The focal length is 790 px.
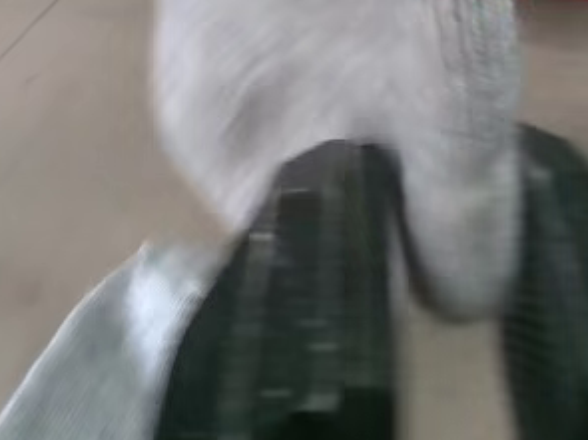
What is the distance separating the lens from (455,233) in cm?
7.0

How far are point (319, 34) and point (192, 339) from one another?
0.042 m

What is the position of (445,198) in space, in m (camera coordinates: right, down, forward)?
(0.014, -0.002, 0.071)

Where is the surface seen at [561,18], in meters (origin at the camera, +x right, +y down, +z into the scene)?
(0.134, -0.101, 0.378)

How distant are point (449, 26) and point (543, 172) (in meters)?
0.016

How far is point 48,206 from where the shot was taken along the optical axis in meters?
0.269

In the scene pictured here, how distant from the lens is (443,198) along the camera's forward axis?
71 mm

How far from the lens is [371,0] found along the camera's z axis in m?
0.076

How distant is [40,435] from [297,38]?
14.2 centimetres

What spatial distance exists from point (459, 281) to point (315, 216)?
1.4 centimetres

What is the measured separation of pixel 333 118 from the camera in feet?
0.311

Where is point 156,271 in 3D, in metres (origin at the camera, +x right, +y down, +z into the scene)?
(-0.040, 0.014, 0.235)

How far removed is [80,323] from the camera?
229 millimetres

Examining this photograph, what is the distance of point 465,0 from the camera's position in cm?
6.7

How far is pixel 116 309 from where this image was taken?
0.231 m

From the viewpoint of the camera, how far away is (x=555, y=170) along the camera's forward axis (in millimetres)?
71
